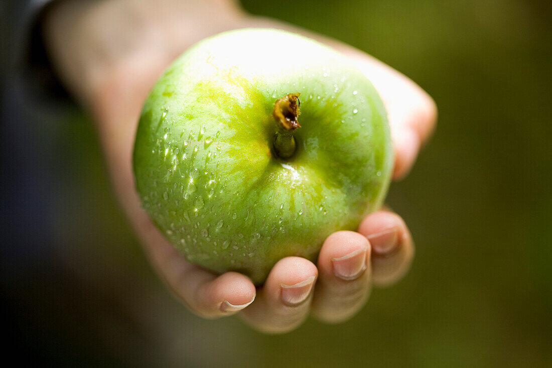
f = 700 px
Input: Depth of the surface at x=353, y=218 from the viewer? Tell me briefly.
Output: The depth of the surface at x=353, y=218 is 222 millimeters.
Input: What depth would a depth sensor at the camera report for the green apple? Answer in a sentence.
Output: In camera coordinates, the green apple has a depth of 208 millimeters.
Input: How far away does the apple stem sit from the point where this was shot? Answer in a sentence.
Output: The distance from the camera to the apple stem is 194 millimeters.
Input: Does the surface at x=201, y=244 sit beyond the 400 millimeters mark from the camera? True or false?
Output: False.
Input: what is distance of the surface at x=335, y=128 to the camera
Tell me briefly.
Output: The surface at x=335, y=128 sits 213 millimeters from the camera.
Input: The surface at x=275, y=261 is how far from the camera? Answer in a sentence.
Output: Looking through the camera, the surface at x=275, y=261 is about 218 millimeters away.
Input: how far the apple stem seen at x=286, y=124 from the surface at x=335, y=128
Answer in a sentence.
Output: The 3D distance between the apple stem seen at x=286, y=124 and the surface at x=335, y=128 comes to 24 millimeters.
